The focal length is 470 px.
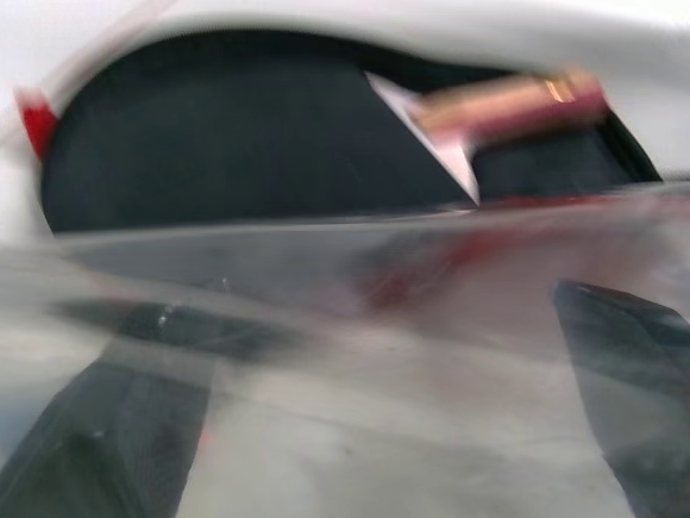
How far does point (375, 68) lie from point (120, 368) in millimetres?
224

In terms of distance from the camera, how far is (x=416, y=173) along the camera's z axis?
8.05 inches

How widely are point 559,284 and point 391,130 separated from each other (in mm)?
140

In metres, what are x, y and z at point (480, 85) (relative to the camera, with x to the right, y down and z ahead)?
(0.071, -0.091, 0.246)

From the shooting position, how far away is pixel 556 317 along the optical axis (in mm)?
97

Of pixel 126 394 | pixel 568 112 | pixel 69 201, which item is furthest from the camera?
pixel 568 112

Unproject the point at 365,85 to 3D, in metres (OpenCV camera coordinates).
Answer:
(0.011, -0.088, 0.239)

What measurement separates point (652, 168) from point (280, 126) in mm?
173

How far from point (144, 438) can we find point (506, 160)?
19.5cm

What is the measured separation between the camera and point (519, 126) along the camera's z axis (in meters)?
0.224

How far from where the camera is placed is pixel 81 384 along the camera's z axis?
6.4 centimetres

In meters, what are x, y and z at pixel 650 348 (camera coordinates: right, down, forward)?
(0.045, 0.013, 0.068)

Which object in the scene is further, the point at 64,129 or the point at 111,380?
the point at 64,129

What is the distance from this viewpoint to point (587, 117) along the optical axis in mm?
235

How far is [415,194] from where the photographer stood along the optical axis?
0.634 feet

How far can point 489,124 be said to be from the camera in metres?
0.221

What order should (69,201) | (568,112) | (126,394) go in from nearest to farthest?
1. (126,394)
2. (69,201)
3. (568,112)

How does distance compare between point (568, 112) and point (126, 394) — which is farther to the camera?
point (568, 112)

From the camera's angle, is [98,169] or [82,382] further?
[98,169]

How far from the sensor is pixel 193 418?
3.15 inches

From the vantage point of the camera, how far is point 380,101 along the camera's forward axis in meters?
0.232

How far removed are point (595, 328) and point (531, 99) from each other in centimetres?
17.7

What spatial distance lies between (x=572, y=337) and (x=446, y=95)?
18.0cm
